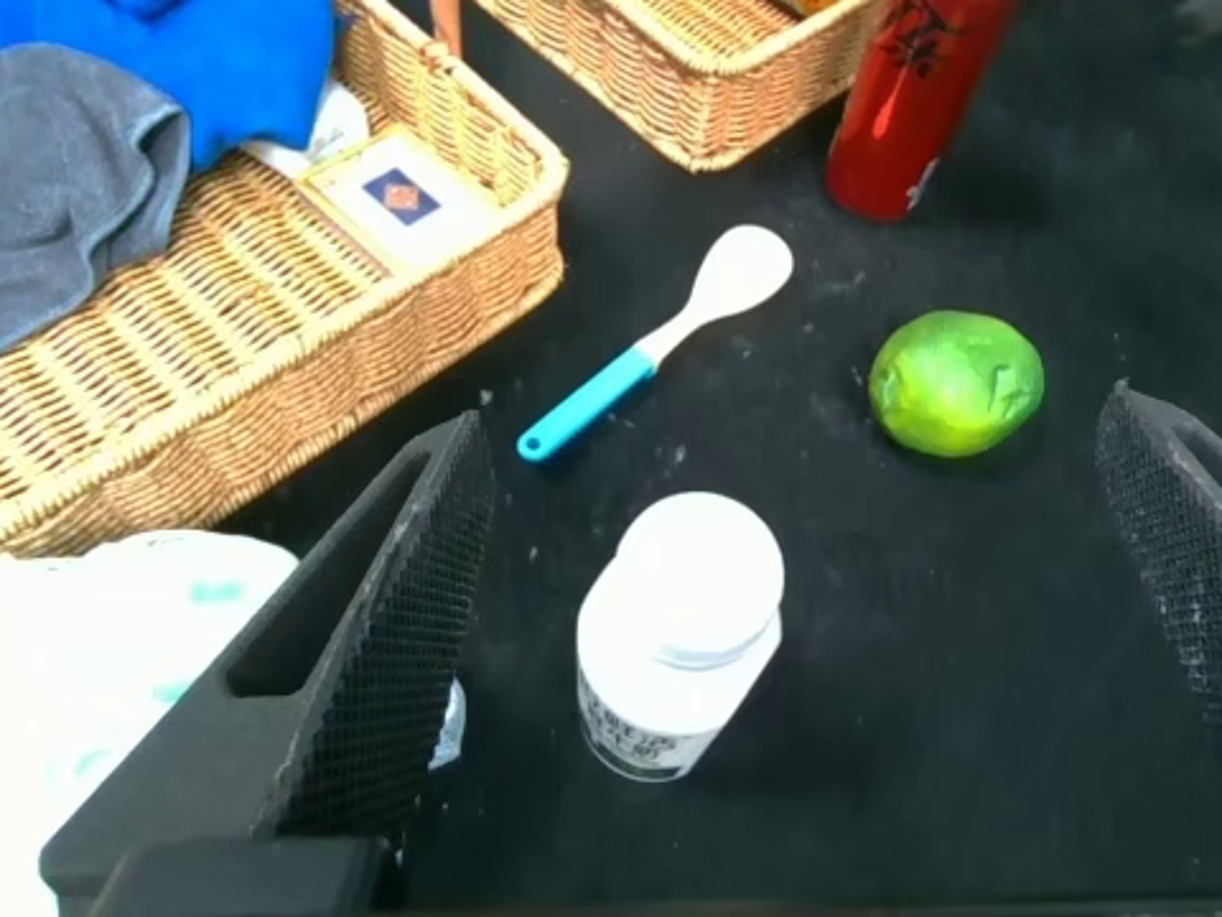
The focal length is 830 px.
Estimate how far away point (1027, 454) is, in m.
0.40
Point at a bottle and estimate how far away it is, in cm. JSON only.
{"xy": [675, 632], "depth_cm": 18.9}
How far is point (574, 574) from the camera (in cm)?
33.8
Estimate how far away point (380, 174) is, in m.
0.39
